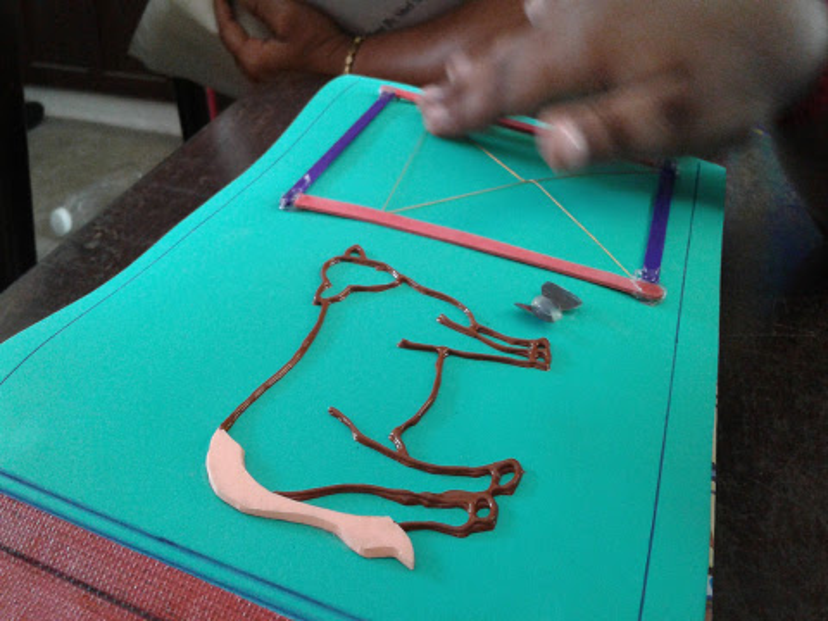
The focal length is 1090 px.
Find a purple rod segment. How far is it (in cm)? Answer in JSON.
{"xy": [659, 223], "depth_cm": 36.6}
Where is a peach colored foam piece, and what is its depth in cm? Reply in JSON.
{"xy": [301, 513], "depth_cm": 26.3}
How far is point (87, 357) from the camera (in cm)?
28.9
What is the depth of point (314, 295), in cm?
31.7
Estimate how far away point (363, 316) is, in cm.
31.5
